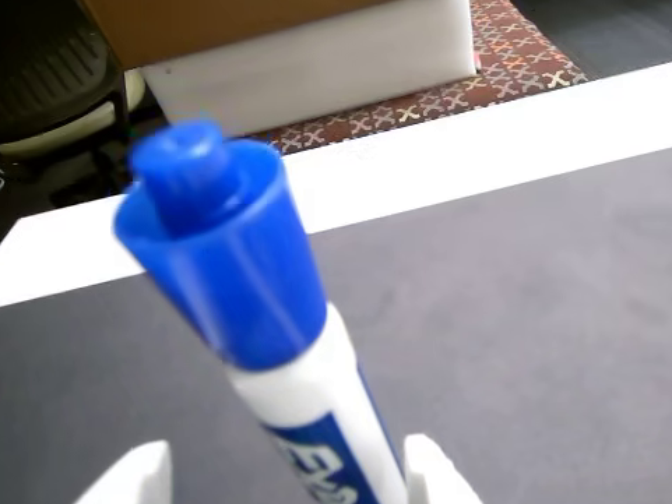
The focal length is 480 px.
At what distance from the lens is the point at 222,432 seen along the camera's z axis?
0.546 feet

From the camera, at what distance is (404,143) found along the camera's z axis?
10.51 inches

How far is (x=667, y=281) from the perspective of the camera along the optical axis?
0.518 feet

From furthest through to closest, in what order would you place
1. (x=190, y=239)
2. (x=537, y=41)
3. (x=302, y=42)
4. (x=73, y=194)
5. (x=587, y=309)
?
(x=73, y=194) → (x=537, y=41) → (x=302, y=42) → (x=587, y=309) → (x=190, y=239)

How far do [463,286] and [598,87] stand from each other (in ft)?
0.532

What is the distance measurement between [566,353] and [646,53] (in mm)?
1941

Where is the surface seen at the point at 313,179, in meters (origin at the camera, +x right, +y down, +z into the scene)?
(-0.012, -0.040, 0.264)

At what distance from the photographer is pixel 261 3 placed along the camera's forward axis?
53.1cm

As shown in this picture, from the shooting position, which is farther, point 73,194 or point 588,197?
point 73,194

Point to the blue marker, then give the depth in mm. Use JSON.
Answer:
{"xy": [275, 351], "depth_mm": 58}

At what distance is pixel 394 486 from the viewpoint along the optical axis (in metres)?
0.093

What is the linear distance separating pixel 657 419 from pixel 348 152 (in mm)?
196

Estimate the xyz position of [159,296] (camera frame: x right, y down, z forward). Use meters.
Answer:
(-0.078, 0.020, 0.226)

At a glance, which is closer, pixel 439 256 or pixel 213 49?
pixel 439 256

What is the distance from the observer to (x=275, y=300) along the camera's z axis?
0.174 ft

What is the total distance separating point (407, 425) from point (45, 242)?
24.1 cm

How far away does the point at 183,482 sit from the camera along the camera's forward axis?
0.158 meters

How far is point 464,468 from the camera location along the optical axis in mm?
135
